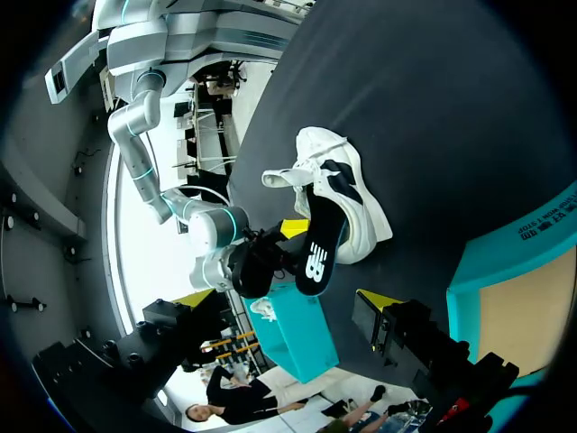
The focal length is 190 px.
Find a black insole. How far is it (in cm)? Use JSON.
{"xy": [315, 265], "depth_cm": 25.2}
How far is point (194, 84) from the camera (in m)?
3.507
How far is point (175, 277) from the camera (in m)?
2.712
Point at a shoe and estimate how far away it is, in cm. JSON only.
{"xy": [327, 164], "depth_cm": 31.0}
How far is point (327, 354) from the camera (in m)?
0.460
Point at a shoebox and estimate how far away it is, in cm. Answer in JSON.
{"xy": [295, 340], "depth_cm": 43.9}
